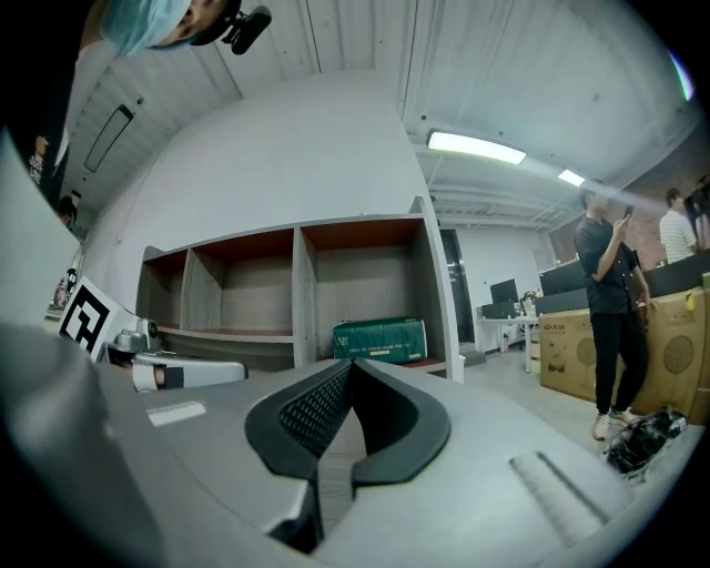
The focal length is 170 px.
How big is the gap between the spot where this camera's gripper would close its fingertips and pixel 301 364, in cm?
19.2

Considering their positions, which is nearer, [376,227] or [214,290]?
[376,227]

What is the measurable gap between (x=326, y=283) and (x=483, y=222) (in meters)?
3.87

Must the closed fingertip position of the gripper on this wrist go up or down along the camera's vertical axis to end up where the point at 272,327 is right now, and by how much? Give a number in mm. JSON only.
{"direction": "down", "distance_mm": 73}

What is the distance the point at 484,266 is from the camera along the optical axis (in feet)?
9.71

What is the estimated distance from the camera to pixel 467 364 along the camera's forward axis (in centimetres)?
242.9

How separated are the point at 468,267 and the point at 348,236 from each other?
11.360 ft

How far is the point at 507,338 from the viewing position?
2.62m

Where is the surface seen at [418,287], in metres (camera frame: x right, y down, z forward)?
(0.145, 0.020, 0.378)

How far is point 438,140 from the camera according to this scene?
1.11 metres

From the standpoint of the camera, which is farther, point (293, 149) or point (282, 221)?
point (293, 149)

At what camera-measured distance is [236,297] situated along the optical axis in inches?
16.49

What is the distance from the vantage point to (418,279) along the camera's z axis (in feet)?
1.23

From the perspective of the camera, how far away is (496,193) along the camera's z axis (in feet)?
6.94

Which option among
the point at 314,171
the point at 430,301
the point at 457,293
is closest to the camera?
the point at 430,301

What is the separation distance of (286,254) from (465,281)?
3.49 meters

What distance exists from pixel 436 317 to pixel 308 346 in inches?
9.65

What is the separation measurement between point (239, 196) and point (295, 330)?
55.7 centimetres

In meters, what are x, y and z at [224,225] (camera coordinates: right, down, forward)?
(-0.455, -0.184, 0.475)

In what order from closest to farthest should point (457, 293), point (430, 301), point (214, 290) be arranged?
point (430, 301) < point (214, 290) < point (457, 293)

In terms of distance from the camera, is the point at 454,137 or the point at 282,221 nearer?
the point at 282,221

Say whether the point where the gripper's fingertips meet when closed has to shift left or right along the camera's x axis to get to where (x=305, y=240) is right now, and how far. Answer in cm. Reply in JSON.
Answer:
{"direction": "left", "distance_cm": 10.1}

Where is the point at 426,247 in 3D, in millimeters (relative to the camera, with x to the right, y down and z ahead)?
(136, -61, 310)

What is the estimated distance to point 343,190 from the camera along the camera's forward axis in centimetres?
48.4

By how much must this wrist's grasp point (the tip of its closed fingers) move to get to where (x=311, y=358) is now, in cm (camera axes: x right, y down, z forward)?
(-8.2, 10.2, 19.5)

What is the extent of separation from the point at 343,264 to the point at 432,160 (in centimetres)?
216.4

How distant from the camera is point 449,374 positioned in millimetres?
241
